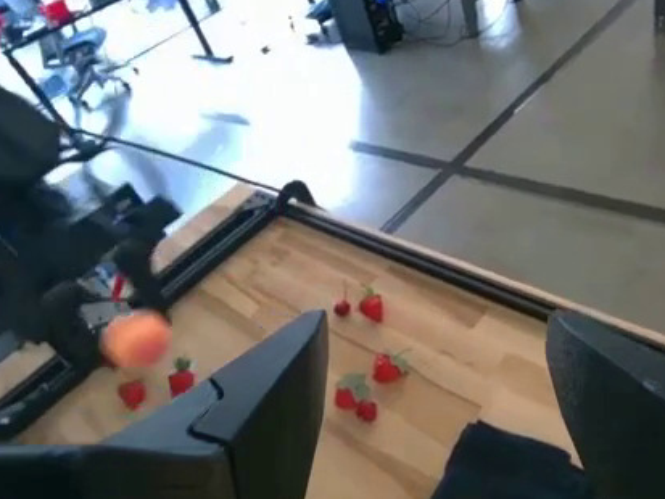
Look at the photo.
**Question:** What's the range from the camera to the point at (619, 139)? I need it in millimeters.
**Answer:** 2129 mm

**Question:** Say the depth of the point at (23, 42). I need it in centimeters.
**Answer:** 409.1 cm

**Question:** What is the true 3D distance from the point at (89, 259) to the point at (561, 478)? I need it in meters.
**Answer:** 0.437 m

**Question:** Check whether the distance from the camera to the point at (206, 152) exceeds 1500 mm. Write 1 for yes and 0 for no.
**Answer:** 1

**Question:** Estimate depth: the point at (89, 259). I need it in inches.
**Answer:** 17.2 in

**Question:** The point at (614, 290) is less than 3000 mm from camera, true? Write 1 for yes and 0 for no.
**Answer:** 1

